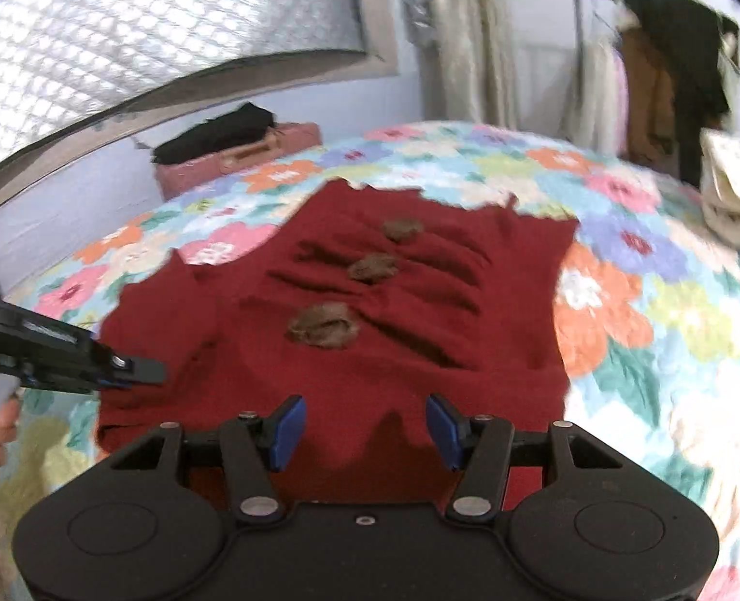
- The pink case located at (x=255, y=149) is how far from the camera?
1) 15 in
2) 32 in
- 2
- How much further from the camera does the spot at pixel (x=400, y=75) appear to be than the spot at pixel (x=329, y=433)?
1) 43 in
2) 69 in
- 1
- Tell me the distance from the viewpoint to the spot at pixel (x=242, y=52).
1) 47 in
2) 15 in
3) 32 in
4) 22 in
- 3
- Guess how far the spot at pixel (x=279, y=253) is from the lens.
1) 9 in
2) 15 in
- 2
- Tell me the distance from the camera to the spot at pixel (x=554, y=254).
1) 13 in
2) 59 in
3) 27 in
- 1
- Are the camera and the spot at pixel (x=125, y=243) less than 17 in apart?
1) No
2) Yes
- 1
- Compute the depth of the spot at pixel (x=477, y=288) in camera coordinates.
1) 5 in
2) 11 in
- 2
